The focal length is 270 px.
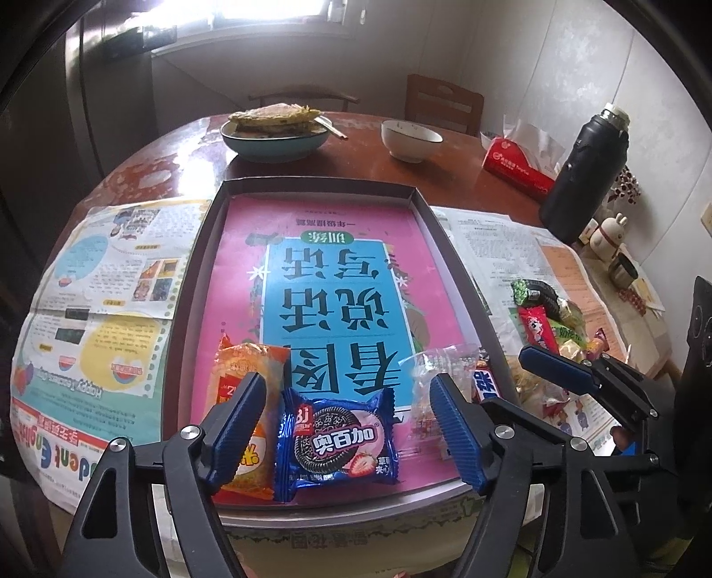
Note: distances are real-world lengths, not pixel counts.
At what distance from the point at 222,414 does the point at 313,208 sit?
0.808ft

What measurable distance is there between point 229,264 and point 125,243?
0.526 ft

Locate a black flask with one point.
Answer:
[588, 174]

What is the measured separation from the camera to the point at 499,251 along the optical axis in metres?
0.324

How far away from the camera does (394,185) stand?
29.8 cm

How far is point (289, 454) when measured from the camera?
0.425 feet

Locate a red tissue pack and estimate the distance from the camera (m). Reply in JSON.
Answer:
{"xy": [519, 169], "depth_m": 0.461}

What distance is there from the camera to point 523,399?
181 mm

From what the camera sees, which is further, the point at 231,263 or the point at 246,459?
the point at 231,263

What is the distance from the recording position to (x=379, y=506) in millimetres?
127

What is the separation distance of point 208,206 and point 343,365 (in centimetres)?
25.4

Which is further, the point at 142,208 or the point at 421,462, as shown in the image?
the point at 142,208

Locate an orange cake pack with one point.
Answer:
[243, 378]

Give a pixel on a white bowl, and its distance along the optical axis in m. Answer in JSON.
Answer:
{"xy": [412, 140], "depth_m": 0.391}

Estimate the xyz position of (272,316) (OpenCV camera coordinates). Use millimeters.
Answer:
(-60, 9, 203)

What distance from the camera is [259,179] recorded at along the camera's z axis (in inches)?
10.50

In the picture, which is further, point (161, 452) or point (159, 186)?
point (159, 186)

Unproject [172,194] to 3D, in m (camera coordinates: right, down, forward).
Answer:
(-0.248, -0.154, 0.302)

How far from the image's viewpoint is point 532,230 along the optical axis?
38.4cm

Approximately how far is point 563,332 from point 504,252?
138 mm

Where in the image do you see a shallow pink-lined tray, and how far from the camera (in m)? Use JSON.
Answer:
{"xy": [209, 231], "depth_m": 0.225}

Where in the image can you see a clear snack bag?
(441,369)

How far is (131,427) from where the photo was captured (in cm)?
13.7
